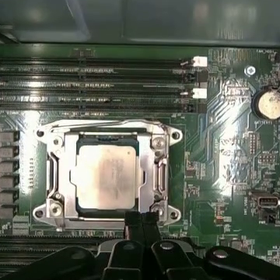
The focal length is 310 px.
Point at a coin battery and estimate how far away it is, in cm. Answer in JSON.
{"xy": [270, 104], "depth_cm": 21.1}
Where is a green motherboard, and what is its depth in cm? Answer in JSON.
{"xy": [225, 151], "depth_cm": 21.7}
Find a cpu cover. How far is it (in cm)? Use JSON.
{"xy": [159, 174], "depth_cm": 20.9}
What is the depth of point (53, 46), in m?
0.21
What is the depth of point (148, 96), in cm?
21.4
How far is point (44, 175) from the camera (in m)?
0.21
